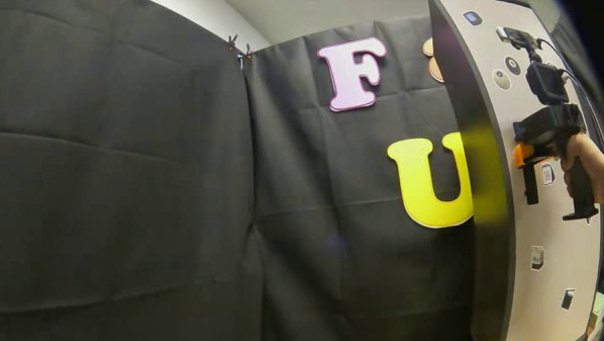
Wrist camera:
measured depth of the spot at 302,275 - 956 millimeters
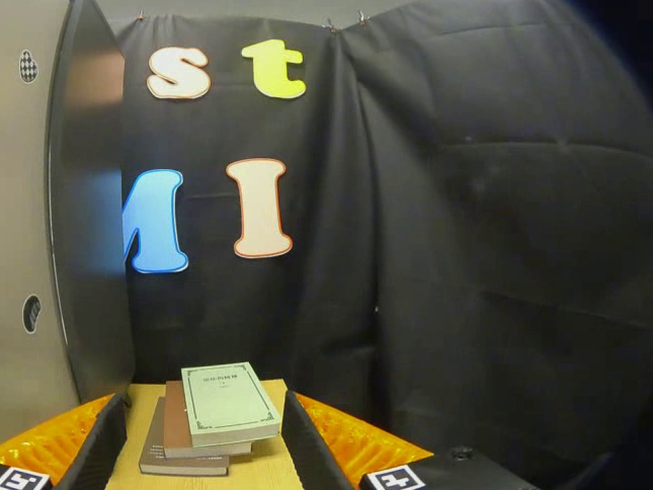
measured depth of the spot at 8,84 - 148 millimeters
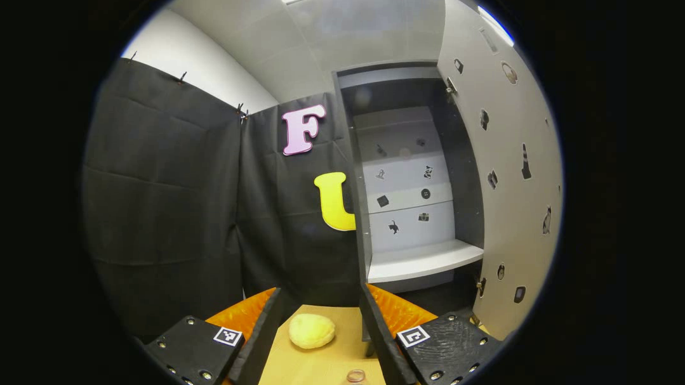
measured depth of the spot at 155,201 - 616 millimeters
